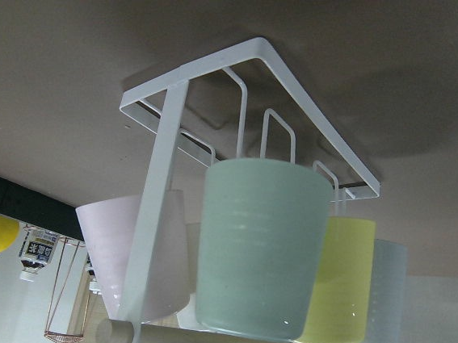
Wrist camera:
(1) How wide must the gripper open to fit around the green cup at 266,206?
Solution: 2.5 inches.
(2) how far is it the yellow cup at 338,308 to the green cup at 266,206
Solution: 3.9 inches.
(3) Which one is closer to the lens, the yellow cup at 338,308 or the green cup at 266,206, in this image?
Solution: The green cup.
